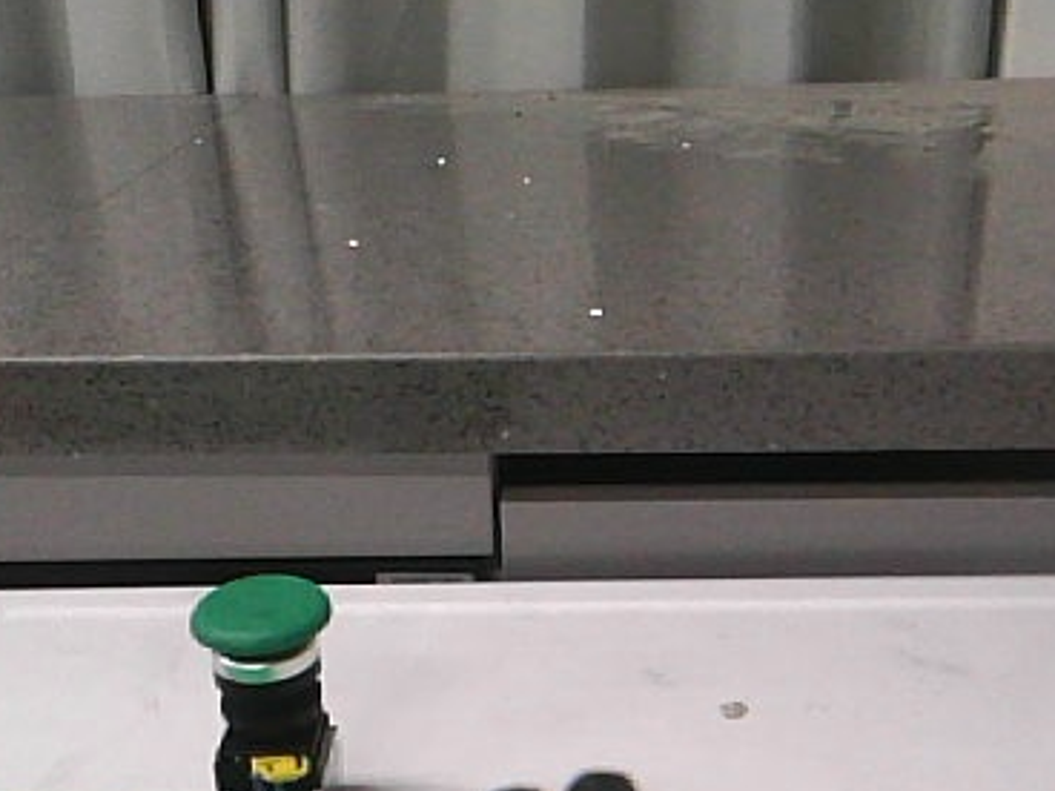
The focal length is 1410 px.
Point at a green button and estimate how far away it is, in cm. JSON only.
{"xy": [265, 614], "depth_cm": 38.9}
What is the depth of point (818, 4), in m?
1.11
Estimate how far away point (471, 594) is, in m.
0.56
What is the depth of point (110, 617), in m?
0.55
